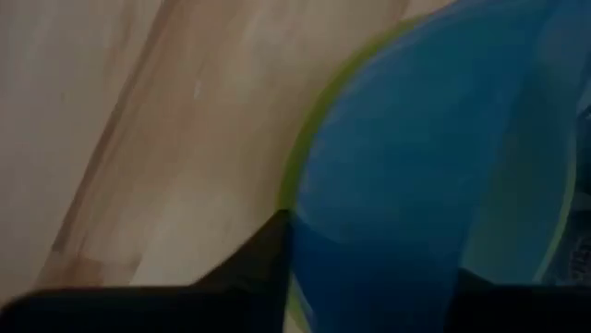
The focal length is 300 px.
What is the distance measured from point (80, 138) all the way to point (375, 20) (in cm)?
19.7

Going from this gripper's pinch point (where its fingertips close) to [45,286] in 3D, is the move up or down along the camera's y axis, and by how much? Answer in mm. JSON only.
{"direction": "down", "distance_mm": 47}

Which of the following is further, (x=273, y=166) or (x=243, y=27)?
(x=273, y=166)

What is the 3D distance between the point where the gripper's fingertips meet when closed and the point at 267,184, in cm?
9.8

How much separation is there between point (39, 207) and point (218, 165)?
97 mm

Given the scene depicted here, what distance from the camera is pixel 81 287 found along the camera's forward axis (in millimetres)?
175

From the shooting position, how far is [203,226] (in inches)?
7.57

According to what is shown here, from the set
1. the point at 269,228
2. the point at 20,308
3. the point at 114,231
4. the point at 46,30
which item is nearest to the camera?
the point at 20,308

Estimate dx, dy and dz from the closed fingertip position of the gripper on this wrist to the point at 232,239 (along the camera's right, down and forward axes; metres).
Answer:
(-0.054, 0.027, 0.091)

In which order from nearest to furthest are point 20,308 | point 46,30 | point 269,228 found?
point 20,308
point 269,228
point 46,30

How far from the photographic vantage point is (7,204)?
155 millimetres

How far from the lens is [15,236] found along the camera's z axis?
159 mm

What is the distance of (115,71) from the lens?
16.0 centimetres

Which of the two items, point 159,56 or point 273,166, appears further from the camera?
point 273,166

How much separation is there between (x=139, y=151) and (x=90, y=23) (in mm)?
69

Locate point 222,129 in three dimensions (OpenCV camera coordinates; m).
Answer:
(-0.047, -0.025, 0.185)

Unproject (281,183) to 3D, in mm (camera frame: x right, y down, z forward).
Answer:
(-11, 9, 205)

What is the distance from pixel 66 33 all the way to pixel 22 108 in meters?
0.044

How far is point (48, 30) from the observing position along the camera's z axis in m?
0.148

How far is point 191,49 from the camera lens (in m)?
0.171

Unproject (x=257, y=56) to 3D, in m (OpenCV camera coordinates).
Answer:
(-0.025, -0.069, 0.184)

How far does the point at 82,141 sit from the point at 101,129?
1.1 centimetres

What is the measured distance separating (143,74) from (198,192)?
0.075 m

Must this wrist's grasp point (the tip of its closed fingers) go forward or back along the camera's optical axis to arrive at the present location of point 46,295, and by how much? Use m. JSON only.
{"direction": "back", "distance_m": 0.075}

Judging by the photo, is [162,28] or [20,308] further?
[162,28]

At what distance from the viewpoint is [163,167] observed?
0.583 ft

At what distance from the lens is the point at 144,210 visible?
0.586 feet
